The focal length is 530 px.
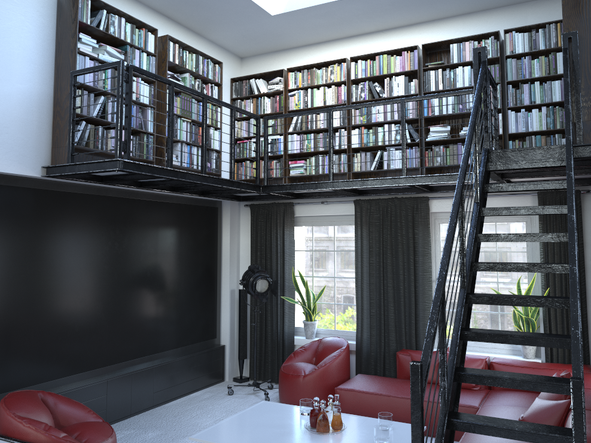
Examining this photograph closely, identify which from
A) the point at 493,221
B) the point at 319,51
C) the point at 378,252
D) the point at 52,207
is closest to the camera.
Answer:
the point at 52,207

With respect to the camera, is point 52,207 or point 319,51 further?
point 319,51

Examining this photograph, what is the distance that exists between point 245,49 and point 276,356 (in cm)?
418

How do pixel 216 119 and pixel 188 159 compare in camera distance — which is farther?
pixel 216 119

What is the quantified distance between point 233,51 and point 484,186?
4.77m

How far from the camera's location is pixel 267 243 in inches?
283

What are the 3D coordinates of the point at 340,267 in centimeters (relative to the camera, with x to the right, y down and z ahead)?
(58, 60, 694)

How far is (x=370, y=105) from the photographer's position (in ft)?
18.6

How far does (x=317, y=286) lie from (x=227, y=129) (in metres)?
2.48

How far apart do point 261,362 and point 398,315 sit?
204cm

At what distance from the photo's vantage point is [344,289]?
690cm

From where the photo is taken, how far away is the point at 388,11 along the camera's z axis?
6.06 metres

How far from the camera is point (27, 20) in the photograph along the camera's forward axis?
4.62 m

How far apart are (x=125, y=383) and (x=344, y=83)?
14.2 ft

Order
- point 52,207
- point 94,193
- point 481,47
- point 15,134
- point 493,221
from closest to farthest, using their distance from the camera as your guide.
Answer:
1. point 481,47
2. point 15,134
3. point 52,207
4. point 94,193
5. point 493,221

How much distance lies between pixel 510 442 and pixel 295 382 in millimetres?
2551

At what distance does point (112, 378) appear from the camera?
18.0 ft

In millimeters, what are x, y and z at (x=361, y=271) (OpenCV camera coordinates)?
(812, 607, 6539)

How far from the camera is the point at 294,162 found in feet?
22.4

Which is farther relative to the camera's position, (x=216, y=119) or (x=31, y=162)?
(x=216, y=119)

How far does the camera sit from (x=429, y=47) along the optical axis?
6.17 metres

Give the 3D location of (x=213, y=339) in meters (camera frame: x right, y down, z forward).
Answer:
(-1.09, 1.56, 7.12)

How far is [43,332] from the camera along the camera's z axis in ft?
16.0
